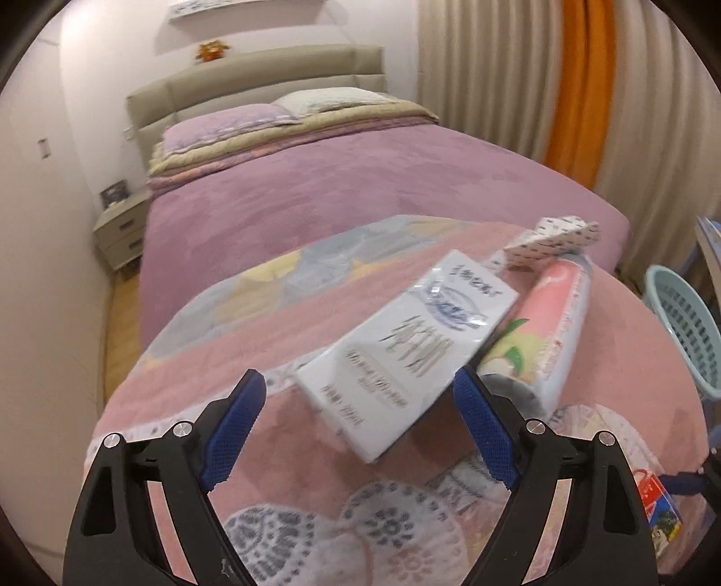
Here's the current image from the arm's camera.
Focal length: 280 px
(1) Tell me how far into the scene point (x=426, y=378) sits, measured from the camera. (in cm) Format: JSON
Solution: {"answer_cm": 12.7}
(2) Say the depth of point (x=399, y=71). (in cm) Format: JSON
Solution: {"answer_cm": 179.3}
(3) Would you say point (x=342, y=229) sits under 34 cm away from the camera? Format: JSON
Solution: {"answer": false}
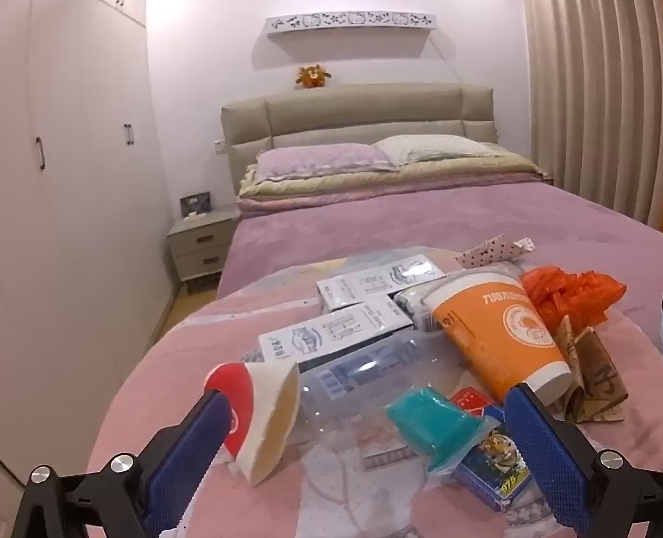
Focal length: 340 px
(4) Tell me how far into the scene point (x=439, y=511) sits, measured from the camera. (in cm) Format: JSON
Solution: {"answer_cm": 16.6}
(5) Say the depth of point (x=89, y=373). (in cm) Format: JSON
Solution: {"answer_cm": 97.4}
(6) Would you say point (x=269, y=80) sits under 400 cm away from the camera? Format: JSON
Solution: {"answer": true}
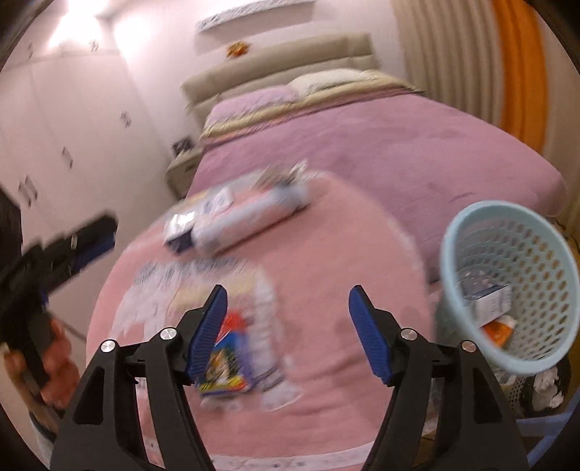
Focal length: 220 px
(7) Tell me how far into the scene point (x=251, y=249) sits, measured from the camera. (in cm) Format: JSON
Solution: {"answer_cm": 30.1}
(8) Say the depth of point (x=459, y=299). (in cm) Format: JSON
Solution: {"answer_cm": 17.7}
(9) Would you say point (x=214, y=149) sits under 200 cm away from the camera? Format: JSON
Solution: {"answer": true}
